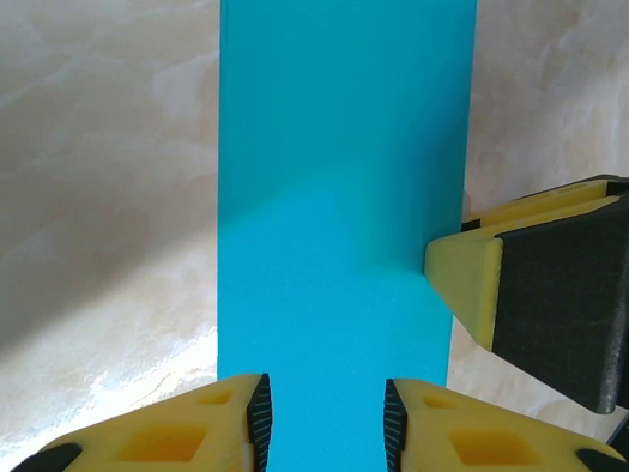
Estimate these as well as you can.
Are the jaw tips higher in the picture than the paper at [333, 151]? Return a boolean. False
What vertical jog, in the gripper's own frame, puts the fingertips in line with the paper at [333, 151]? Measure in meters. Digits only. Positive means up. 0.03
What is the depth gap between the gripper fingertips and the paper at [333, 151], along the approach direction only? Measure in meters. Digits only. 0.08
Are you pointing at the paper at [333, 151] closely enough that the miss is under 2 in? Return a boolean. True
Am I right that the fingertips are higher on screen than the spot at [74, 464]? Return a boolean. True
